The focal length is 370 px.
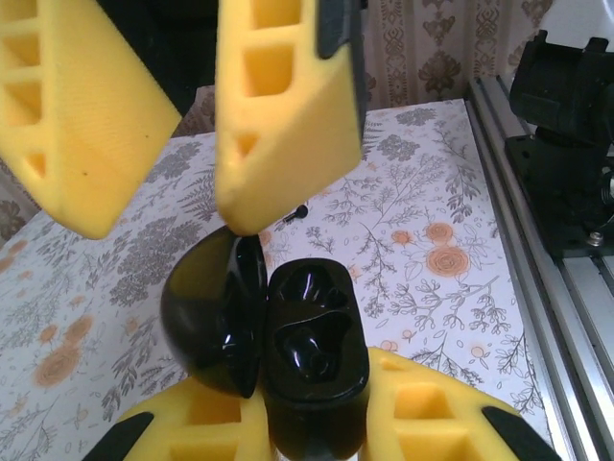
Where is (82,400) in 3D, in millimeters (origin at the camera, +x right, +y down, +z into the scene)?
(-206, 153, 336)

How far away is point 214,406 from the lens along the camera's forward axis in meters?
0.068

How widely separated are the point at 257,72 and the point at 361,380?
61 millimetres

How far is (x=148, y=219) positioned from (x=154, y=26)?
0.462m

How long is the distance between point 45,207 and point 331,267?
0.216 ft

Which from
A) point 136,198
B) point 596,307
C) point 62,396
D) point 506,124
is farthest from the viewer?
point 136,198

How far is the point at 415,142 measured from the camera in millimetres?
526

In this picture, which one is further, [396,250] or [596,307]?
[396,250]

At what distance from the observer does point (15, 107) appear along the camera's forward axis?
83mm

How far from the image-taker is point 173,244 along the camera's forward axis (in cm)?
48.0

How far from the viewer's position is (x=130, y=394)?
12.95 inches

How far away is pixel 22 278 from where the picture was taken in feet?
1.645

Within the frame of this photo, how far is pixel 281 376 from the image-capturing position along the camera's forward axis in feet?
0.211

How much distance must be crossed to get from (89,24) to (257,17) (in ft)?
0.153

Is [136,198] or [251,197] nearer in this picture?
[251,197]

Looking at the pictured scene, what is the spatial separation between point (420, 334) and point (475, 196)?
0.189m

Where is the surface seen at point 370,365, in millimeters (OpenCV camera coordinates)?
(12, 27, 76)

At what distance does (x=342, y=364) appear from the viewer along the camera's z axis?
67 mm

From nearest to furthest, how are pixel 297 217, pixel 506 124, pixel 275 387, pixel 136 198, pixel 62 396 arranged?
pixel 275 387, pixel 62 396, pixel 297 217, pixel 506 124, pixel 136 198

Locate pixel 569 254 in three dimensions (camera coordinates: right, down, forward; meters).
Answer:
(0.230, 0.021, 0.329)

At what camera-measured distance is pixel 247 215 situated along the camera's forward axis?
0.076m

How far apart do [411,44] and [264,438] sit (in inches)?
26.25

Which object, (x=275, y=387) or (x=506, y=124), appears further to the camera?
(x=506, y=124)
